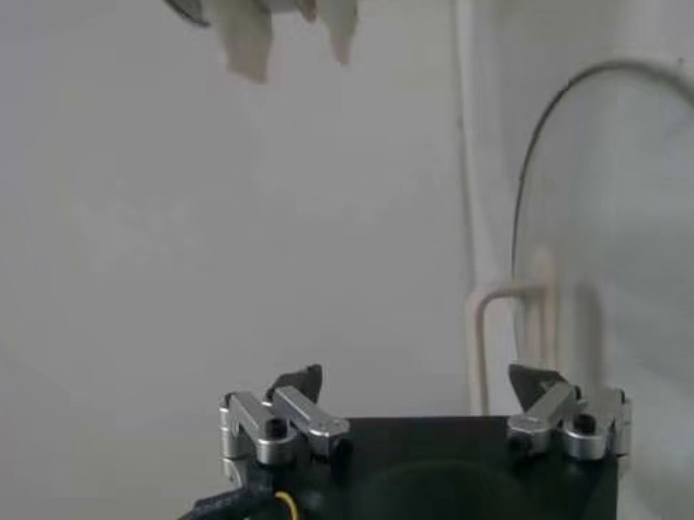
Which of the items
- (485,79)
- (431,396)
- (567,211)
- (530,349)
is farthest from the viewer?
(431,396)

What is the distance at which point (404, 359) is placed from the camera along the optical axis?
0.62 meters

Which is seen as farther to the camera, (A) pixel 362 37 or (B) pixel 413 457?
(A) pixel 362 37

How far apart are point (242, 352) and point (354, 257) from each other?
19.5 cm

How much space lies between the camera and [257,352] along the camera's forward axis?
62.7cm

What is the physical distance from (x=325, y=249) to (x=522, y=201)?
0.29 metres

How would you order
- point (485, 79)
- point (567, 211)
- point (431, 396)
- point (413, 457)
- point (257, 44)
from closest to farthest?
point (413, 457), point (257, 44), point (567, 211), point (485, 79), point (431, 396)

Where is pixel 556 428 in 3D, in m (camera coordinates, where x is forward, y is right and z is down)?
(0.156, 0.073, 0.059)

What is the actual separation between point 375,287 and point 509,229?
0.757 feet

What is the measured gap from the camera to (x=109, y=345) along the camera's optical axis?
63.6 centimetres

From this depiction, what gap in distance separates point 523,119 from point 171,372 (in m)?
0.53

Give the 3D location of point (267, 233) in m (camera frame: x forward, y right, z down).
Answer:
(0.606, -0.099, -0.033)

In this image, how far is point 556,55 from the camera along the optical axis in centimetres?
28.7

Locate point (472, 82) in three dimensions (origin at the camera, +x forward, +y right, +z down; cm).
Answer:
(49.7, 13.7, -19.2)

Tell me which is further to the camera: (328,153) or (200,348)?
(200,348)

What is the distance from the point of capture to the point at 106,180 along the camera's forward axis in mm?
608

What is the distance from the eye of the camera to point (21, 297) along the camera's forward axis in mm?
632

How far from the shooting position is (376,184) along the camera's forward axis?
58.9 cm

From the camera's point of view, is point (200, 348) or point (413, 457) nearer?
point (413, 457)

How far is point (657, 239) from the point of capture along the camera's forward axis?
0.21 meters

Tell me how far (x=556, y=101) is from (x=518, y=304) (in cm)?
18.9

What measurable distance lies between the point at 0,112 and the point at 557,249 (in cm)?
65.7

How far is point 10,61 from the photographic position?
595mm
